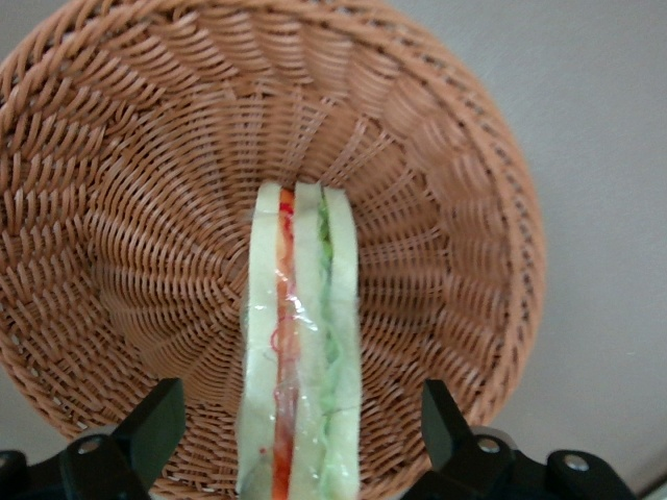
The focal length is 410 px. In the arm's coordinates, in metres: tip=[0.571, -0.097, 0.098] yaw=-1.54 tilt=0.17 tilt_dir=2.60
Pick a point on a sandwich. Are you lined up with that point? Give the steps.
Sandwich: at (300, 344)
Going straight down, the gripper lands at: (306, 384)
Offset right in the picture ≈ -0.004 m
Offset up in the picture ≈ 0.013 m
Picture right, in the arm's axes = (cos(yaw), sin(yaw)) = (cos(-1.54), sin(-1.54)) = (0.031, -1.000)
Picture up, in the arm's axes = (-sin(yaw), cos(yaw)) = (1.000, 0.031)
Move = offset right × picture right + offset up × picture up = -0.004 × (0.031, -1.000) + 0.013 × (1.000, 0.031) = (0.013, 0.004) m
Goal = tip + move = (0.571, -0.097) + (0.013, 0.004) = (0.584, -0.093) m
Distance to move = √(0.013² + 0.004²) = 0.014 m
Lined up (within 0.02 m)? 0.014 < 0.02, so yes
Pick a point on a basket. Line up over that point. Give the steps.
Basket: at (136, 208)
Going straight down, the gripper lands at: (306, 384)
Offset right in the picture ≈ -0.110 m
Offset up in the picture ≈ 0.055 m
Picture right, in the arm's axes = (cos(yaw), sin(yaw)) = (cos(-1.54), sin(-1.54)) = (0.031, -1.000)
Picture up, in the arm's axes = (-sin(yaw), cos(yaw)) = (1.000, 0.031)
Move = offset right × picture right + offset up × picture up = -0.110 × (0.031, -1.000) + 0.055 × (1.000, 0.031) = (0.052, 0.112) m
Goal = tip + move = (0.571, -0.097) + (0.052, 0.112) = (0.623, 0.015) m
Distance to move = √(0.052² + 0.112²) = 0.123 m
Already lined up (within 0.02 m)? 0.123 ≥ 0.02, so no
